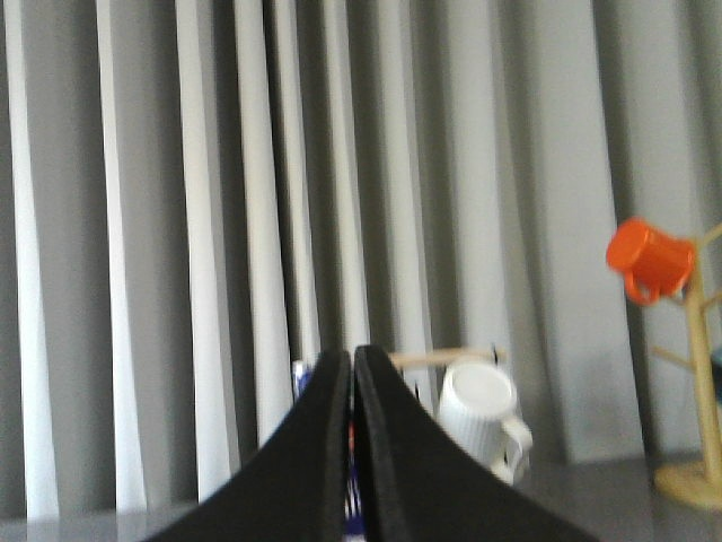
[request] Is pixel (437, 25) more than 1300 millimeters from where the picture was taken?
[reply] no
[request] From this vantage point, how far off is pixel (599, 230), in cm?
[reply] approx. 82.9 centimeters
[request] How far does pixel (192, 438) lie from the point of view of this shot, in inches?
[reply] approx. 30.9 inches
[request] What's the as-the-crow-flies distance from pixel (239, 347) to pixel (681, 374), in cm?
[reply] approx. 64.1 centimeters
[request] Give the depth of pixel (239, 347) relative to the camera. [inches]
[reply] approx. 31.1 inches
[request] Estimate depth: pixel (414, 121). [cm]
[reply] approx. 81.7 centimeters
